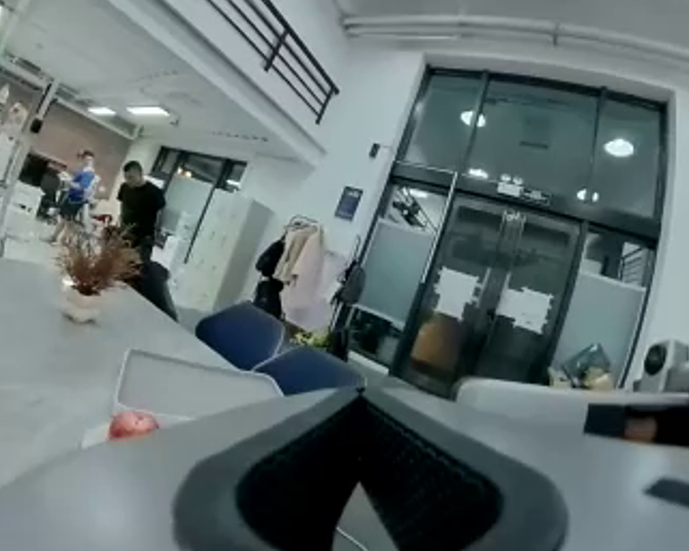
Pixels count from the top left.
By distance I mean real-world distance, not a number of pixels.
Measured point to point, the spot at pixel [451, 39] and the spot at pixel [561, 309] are 378 cm apart.
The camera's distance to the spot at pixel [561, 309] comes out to 321 cm.
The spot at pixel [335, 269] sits 381 cm from the camera.
